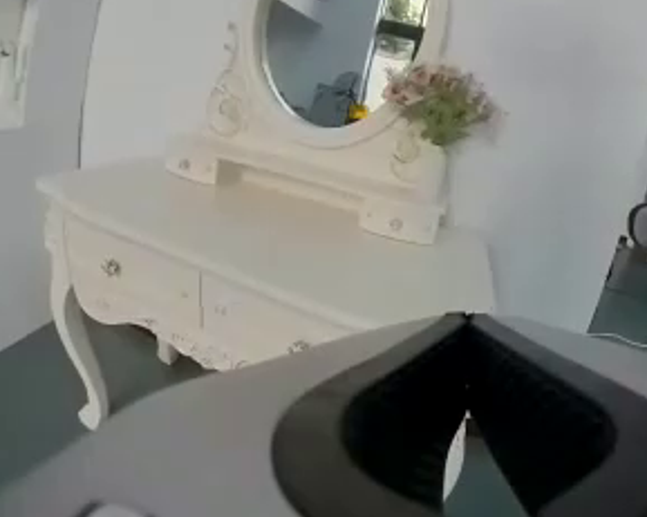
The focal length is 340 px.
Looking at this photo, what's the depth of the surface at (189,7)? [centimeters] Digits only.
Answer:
86.2
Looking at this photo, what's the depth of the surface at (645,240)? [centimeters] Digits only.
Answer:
13.0
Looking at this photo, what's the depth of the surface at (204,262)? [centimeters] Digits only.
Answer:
57.9
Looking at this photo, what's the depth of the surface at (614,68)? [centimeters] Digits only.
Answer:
53.4
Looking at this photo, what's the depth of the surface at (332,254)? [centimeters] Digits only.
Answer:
64.6
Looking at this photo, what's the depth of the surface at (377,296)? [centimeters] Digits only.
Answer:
53.3
